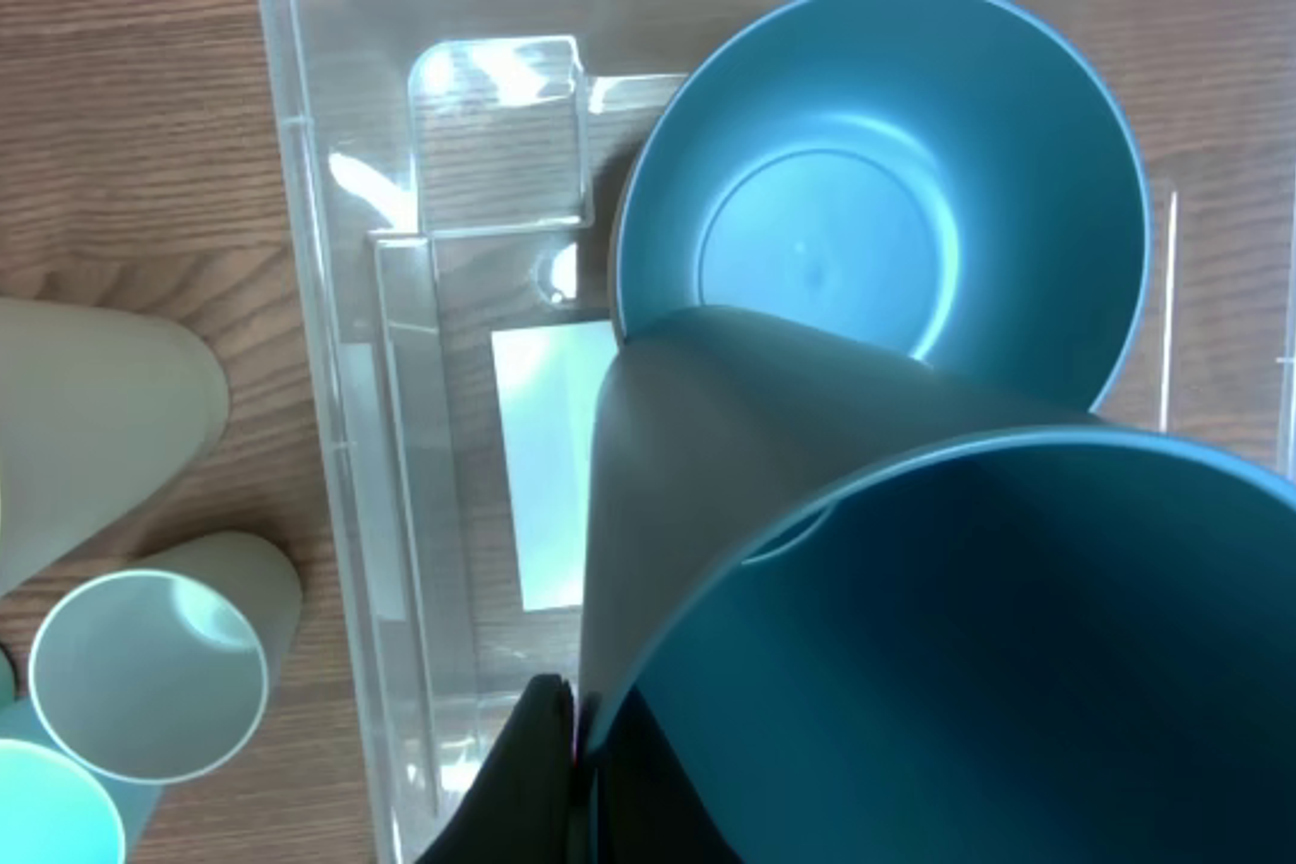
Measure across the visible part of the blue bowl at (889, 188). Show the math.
True size ≈ 16.0 cm
Edge pixels: (647, 145), (1147, 222)
Apparent size = √((1147 − 647)² + (222 − 145)²) = 506 px
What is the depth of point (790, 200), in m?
0.29
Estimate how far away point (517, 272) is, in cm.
32.4
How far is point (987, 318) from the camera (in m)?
0.29
